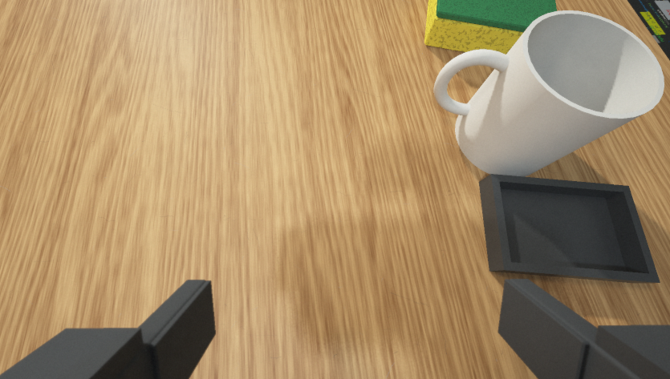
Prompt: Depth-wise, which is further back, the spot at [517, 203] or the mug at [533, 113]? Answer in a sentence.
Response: The spot at [517, 203] is further.

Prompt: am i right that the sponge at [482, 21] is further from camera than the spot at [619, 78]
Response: Yes.

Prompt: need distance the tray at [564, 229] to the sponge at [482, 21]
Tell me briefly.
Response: 7.7 in or so.

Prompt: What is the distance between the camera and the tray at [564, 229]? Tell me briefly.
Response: Estimated at 8.4 in.

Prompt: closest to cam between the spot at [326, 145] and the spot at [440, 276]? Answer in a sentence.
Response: The spot at [440, 276] is closest.

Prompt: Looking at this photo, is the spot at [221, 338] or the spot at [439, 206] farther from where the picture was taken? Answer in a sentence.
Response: The more distant is the spot at [439, 206].

